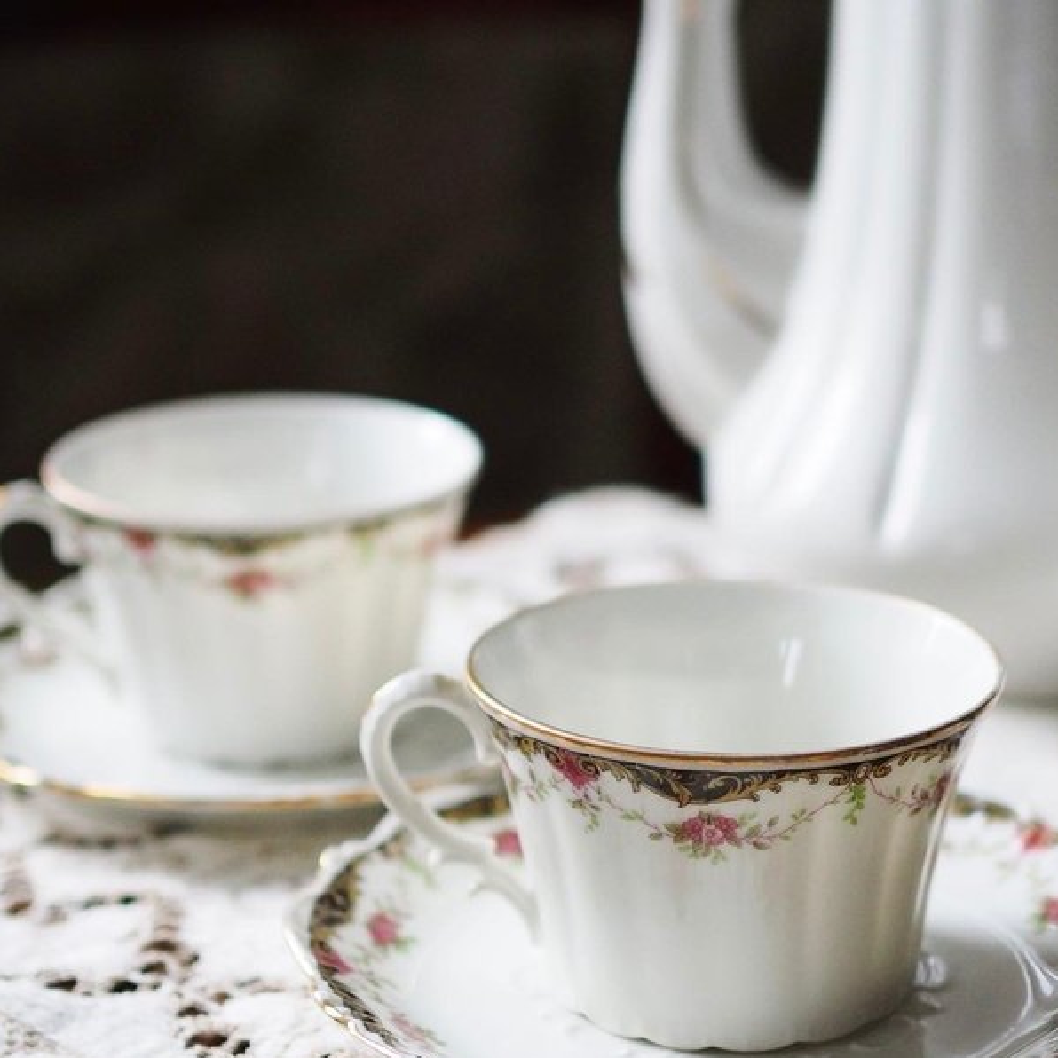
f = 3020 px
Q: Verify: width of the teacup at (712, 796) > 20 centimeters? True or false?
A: False.
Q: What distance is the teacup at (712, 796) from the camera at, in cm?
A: Roughly 46.4 centimeters.
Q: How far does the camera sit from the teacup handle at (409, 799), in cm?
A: Roughly 51.7 centimeters.
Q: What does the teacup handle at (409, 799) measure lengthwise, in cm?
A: Roughly 4.8 centimeters.
